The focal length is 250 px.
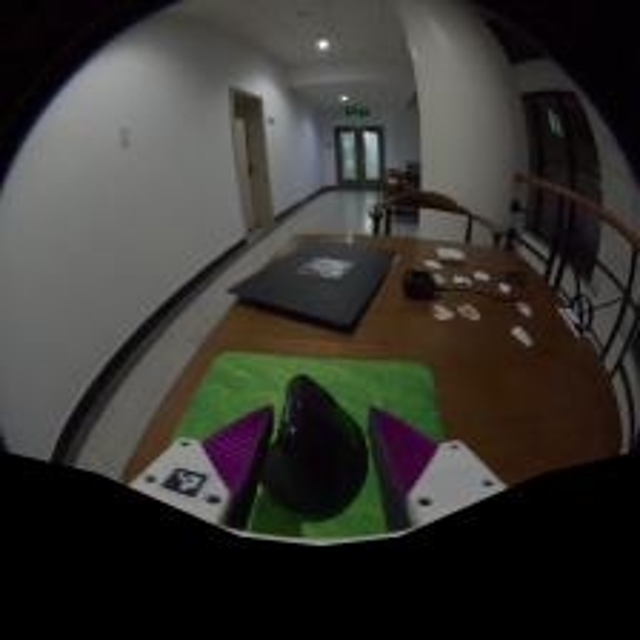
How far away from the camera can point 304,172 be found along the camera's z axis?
448.5 cm

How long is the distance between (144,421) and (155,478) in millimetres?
1310

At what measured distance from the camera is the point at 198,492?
0.232 feet

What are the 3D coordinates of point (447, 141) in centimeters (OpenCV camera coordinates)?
(78.7, -110.4, 109.3)

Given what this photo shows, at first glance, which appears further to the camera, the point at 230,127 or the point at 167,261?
the point at 230,127

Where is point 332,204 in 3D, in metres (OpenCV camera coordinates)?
(0.247, -2.291, 4.627)

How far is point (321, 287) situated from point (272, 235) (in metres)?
2.956

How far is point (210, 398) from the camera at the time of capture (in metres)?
0.247

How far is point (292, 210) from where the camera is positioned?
13.974ft

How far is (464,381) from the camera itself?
0.245m

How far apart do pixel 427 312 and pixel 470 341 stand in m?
0.084

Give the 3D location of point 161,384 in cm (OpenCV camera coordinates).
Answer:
(-90.4, 37.0, 117.6)

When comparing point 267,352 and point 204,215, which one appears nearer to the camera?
point 267,352

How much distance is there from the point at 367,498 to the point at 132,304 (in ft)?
5.946

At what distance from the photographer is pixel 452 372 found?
25.9cm

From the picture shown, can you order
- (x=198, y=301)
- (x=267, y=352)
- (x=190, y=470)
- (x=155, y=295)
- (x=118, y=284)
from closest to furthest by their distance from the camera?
(x=190, y=470), (x=267, y=352), (x=118, y=284), (x=155, y=295), (x=198, y=301)

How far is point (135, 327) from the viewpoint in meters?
1.406

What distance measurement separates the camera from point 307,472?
13.4 centimetres

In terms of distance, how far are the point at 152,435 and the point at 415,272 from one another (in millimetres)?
444

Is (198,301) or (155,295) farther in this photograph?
(198,301)

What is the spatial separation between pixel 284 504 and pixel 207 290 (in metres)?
2.145

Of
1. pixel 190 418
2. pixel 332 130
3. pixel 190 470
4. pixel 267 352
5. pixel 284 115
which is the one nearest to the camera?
pixel 190 470

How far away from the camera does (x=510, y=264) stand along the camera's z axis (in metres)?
0.510
